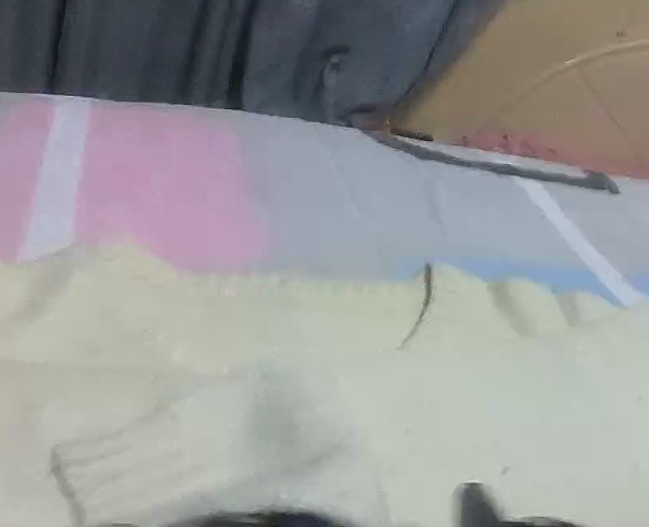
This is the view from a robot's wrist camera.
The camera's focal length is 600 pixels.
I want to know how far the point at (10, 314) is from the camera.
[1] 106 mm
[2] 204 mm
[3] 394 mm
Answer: 2
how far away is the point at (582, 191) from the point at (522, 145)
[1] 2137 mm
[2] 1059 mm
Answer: 2
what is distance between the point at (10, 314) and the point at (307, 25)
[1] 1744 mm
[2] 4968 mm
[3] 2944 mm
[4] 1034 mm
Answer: 4
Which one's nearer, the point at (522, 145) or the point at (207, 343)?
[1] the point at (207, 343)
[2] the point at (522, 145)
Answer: 1
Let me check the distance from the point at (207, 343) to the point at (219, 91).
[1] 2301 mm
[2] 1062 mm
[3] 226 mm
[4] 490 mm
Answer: 2
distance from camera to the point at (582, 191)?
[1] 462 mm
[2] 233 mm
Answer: 1
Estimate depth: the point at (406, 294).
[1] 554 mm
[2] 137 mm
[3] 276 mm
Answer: 3
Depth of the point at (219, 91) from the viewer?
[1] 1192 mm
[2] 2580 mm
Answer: 1
